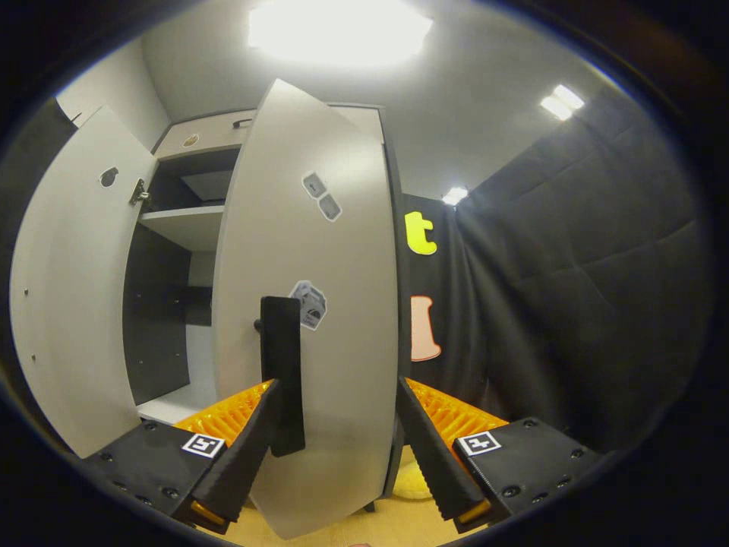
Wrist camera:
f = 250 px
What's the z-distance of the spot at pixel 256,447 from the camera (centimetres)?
7.8 centimetres
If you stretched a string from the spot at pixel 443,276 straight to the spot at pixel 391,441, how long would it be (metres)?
0.962 metres
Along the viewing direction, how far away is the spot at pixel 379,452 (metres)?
0.270 metres
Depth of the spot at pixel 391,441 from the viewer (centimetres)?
28.5 centimetres
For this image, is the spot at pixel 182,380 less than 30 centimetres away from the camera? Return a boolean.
False
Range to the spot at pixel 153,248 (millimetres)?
400 millimetres
